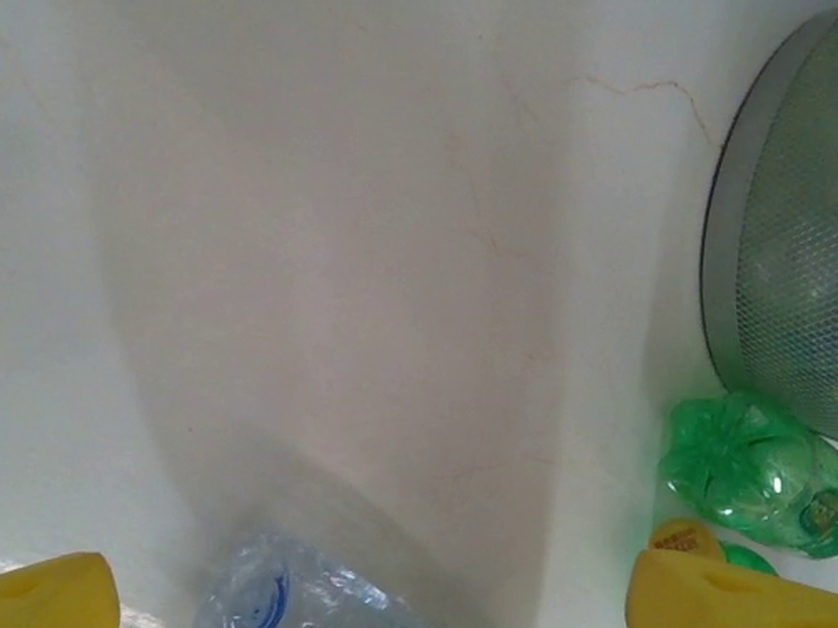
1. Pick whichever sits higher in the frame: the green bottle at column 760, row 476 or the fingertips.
the green bottle at column 760, row 476
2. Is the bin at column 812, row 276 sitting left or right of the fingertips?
right
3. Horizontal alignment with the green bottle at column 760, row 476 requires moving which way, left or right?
right
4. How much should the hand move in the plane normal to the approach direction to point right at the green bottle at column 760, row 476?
6.6 inches to the right / 3.9 inches down
